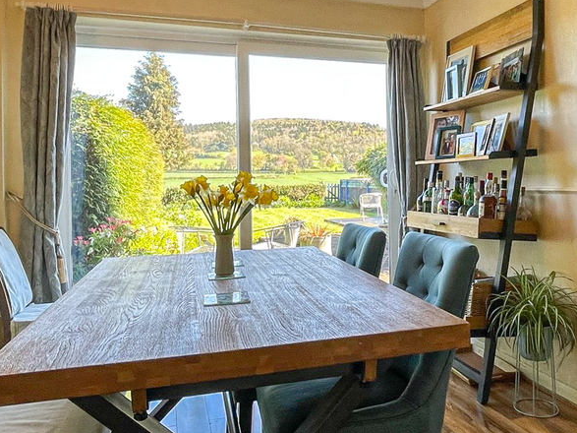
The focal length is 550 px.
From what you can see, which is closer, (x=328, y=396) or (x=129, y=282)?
(x=328, y=396)

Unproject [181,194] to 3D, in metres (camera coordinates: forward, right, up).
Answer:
(3.88, -0.70, 0.16)

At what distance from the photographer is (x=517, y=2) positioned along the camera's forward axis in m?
2.97

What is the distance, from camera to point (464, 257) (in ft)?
5.22

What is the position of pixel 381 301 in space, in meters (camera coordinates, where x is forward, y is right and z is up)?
(1.61, 0.28, -0.24)

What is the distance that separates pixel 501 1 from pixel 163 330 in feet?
9.20

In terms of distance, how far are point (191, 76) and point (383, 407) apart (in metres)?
2.95

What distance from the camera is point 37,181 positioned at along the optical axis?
3.47m

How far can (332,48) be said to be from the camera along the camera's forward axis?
4055 millimetres

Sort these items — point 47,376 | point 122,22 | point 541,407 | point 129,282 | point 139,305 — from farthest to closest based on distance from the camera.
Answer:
point 122,22 → point 541,407 → point 129,282 → point 139,305 → point 47,376

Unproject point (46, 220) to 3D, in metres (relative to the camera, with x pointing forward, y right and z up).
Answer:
(3.47, -1.39, -0.01)

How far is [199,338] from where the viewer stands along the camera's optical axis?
1325 millimetres

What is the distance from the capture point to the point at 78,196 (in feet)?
12.5

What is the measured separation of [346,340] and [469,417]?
1700 mm

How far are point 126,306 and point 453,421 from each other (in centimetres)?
169

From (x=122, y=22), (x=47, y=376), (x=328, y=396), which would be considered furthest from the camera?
(x=122, y=22)

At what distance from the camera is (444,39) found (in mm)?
3815

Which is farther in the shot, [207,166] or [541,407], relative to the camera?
[207,166]

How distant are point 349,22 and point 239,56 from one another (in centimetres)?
84

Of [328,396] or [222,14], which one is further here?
[222,14]

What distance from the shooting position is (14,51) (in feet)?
11.5

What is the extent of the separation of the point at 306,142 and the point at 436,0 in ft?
4.67

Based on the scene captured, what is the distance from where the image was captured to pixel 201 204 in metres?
2.01
